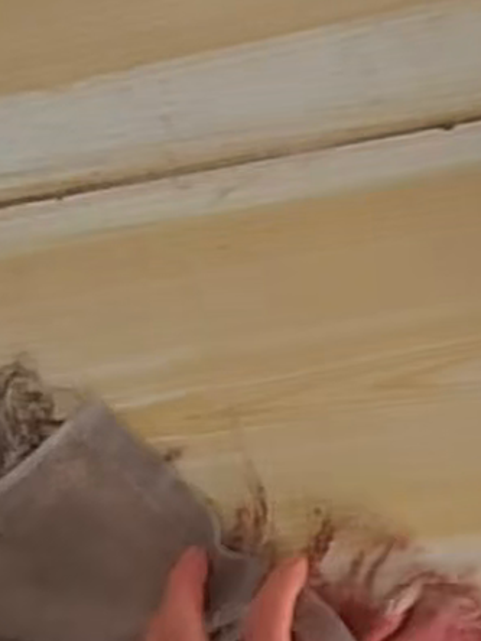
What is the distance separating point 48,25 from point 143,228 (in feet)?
0.34

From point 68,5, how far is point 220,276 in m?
0.14

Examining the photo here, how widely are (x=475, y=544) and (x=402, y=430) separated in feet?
0.20

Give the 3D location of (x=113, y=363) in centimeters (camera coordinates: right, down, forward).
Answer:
(-6.0, 2.0, 51.1)

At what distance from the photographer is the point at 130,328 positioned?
1.673 ft

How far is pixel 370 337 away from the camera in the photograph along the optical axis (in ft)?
1.66

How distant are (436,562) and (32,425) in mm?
198

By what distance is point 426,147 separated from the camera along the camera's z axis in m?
0.50

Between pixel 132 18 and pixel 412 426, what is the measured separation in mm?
230

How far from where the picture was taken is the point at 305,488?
507mm

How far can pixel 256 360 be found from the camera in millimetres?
509

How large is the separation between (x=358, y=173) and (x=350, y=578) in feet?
0.61

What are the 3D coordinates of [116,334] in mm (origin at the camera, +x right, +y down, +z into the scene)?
(-59, 7, 511)

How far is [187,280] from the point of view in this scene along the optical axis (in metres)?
0.51

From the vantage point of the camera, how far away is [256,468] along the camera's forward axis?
50.9 cm

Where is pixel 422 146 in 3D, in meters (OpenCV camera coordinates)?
(0.081, -0.078, 0.496)

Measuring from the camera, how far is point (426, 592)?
0.50 metres

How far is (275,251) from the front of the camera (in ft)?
1.66
